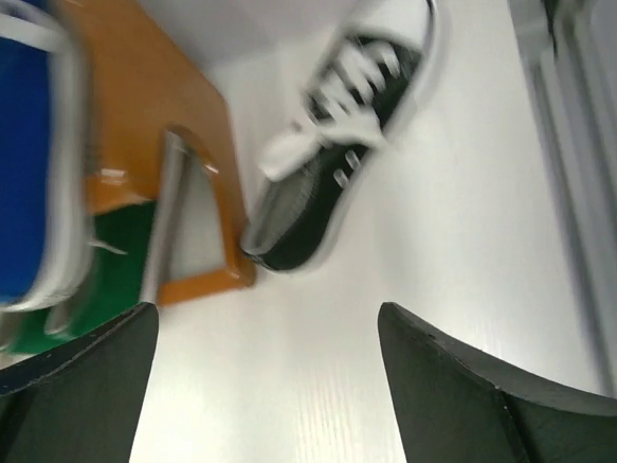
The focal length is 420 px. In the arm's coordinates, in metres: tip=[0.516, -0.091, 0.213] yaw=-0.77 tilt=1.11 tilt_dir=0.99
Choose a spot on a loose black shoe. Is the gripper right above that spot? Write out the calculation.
Loose black shoe: pixel (337, 165)
Going straight down, the gripper lands at: (357, 325)
Gap right in the picture ~ -0.001 m
Gap up in the picture ~ 0.112 m
Picture right, in the arm's axes = (cos(yaw), sin(yaw)) = (cos(-0.77), sin(-0.77)) = (0.718, -0.696)
Picture up, in the arm's axes = (-sin(yaw), cos(yaw)) = (0.696, 0.718)
Move = gap right * picture right + gap up * picture up = -0.001 * (0.718, -0.696) + 0.112 * (0.696, 0.718) = (0.077, 0.081) m
Target = tip + move = (0.516, -0.091) + (0.077, 0.081) = (0.593, -0.010) m
Length of the move = sqrt(0.077**2 + 0.081**2) = 0.112 m
Lined up (within 0.02 m)? 0.112 >= 0.02, so no
